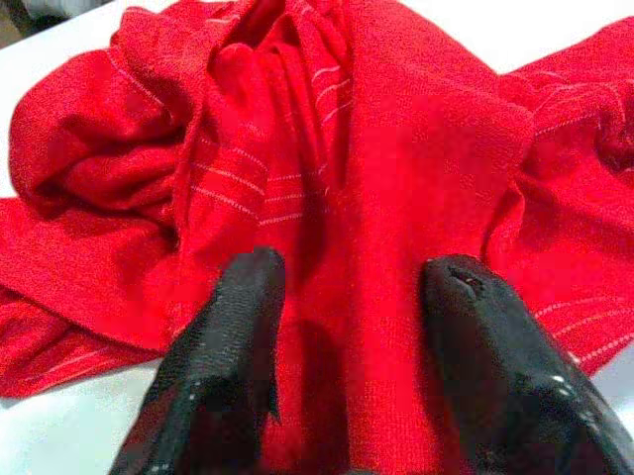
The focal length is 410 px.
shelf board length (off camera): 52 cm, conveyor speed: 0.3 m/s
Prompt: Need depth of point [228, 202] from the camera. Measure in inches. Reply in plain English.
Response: Roughly 4.9 in.

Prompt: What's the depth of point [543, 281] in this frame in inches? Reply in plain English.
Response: Somewhere near 4.4 in.

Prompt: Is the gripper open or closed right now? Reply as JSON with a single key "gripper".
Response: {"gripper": "open"}

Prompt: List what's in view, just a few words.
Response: Red fabric, black gripper fingers, white surface

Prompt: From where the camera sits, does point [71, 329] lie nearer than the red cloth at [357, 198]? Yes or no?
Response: no

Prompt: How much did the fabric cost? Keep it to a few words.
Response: Can't tell from the photo

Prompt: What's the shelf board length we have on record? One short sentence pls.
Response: The shelf board is 52 cm long.

